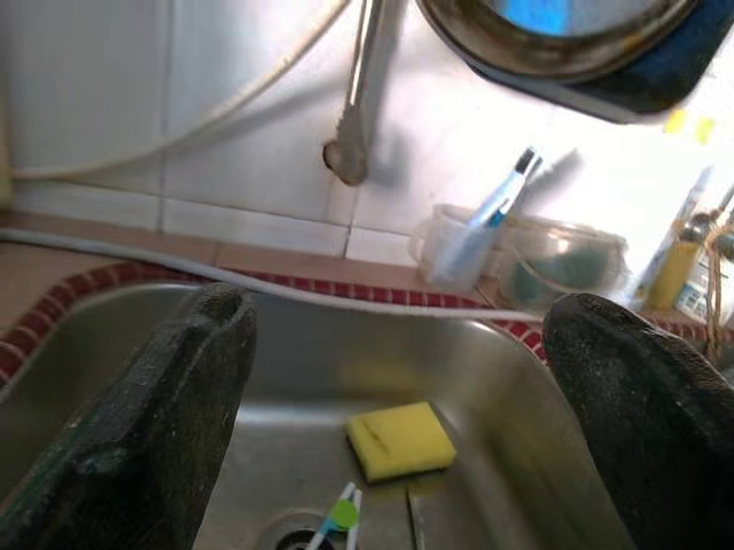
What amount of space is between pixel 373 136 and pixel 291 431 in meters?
0.30

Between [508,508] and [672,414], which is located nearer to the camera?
[672,414]

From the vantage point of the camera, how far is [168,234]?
17.49 inches

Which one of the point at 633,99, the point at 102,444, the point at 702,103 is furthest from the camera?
the point at 702,103

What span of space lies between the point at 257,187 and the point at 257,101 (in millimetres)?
80

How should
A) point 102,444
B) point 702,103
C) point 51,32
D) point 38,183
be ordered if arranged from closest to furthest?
point 102,444
point 51,32
point 38,183
point 702,103

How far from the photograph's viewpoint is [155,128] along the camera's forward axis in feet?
1.33

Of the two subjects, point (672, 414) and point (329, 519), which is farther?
point (329, 519)

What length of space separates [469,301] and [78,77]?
0.40m

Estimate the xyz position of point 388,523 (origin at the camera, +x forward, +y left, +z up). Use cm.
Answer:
(39.7, -1.5, -21.7)

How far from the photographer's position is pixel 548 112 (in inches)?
18.79

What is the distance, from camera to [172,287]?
38.4 centimetres

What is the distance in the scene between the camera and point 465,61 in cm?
43.4

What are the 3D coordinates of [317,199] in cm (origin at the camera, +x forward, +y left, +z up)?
(46.7, 5.4, 7.5)

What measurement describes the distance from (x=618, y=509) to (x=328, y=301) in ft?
1.12

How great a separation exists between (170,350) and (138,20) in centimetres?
40.4

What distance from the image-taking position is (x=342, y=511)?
38.9 cm

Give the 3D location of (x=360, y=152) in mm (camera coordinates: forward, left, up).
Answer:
(385, 8, 101)

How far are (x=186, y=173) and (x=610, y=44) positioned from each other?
0.39 m

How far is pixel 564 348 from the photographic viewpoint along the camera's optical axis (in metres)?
0.10

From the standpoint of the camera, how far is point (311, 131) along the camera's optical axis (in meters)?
0.43

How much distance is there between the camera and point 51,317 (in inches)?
11.90
